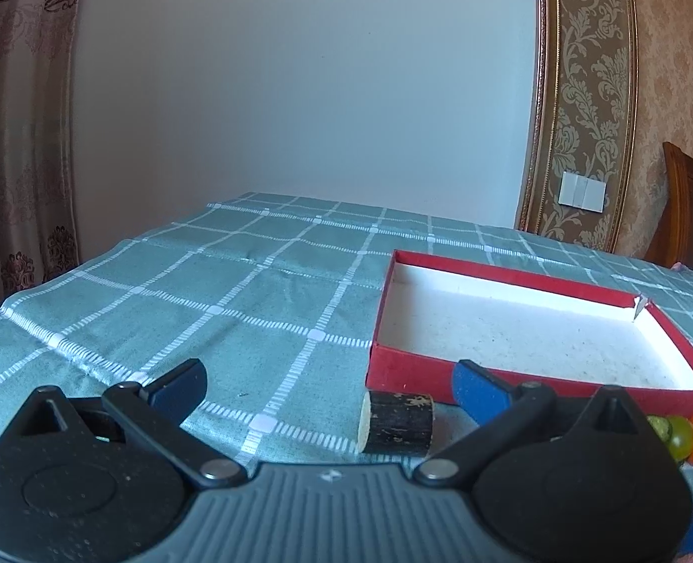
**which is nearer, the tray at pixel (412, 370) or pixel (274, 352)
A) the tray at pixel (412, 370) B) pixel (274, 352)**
A

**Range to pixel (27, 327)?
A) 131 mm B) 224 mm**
B

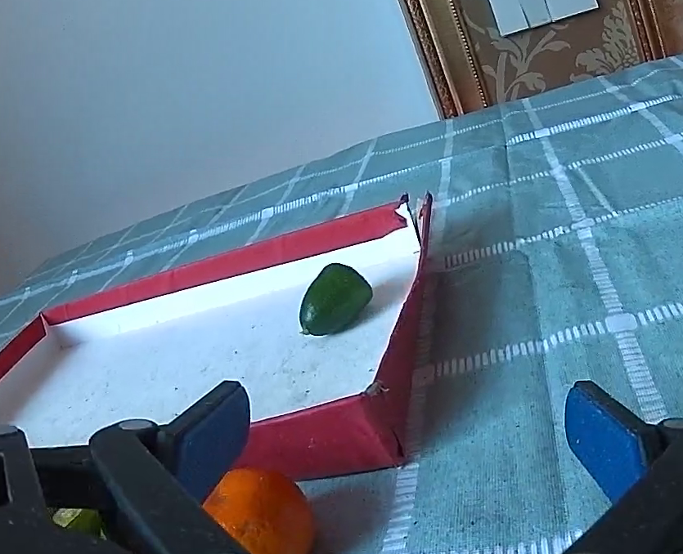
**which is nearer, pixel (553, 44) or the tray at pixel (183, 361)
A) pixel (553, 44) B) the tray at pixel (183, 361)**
B

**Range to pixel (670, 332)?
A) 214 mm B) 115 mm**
A

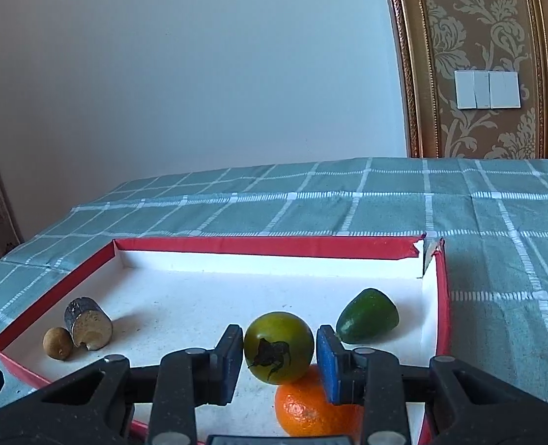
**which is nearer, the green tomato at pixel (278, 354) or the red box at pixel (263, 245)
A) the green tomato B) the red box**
A

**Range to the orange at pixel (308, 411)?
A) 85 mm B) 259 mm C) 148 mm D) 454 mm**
C

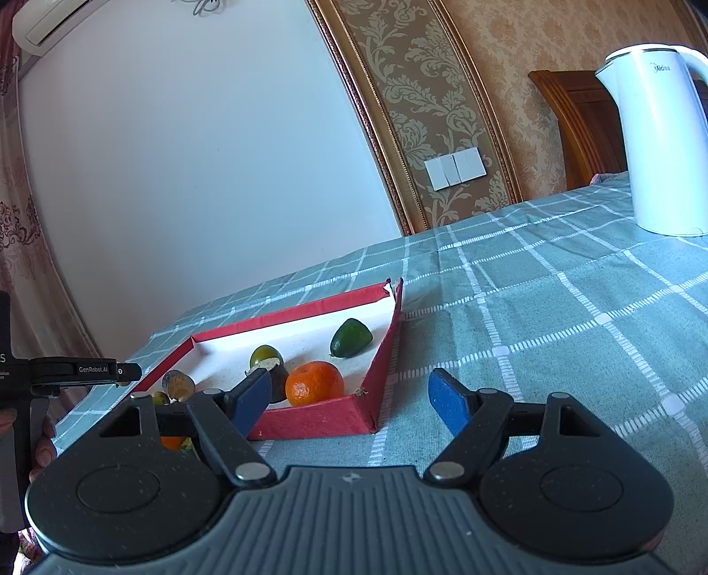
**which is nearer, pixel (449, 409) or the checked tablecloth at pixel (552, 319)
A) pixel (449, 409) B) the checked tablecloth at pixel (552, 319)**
A

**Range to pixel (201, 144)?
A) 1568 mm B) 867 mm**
B

